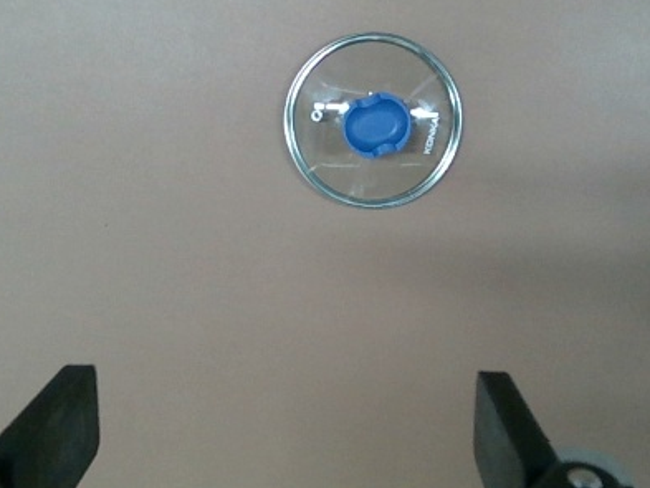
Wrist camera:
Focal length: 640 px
Getting the TCP in line with the blue knob at (x=376, y=118) takes 5.3 cm right and 6.8 cm up.
The distance between the lens and the blue knob at (x=376, y=118) is 57.7 cm.
